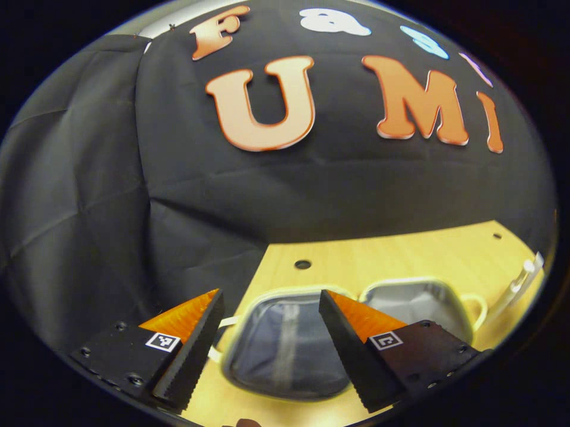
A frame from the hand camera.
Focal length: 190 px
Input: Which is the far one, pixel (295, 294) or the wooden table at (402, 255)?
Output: wooden table at (402, 255)
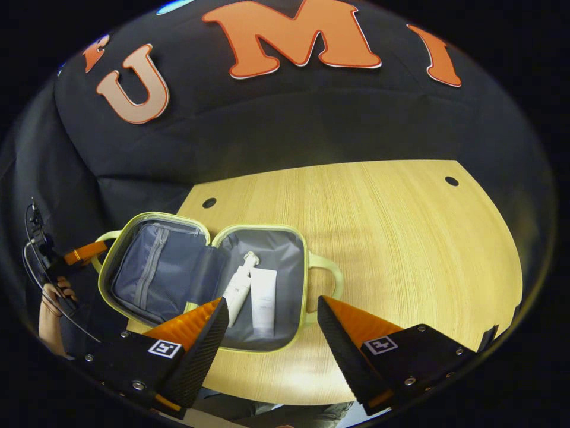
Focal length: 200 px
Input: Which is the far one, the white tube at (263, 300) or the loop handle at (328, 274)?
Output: loop handle
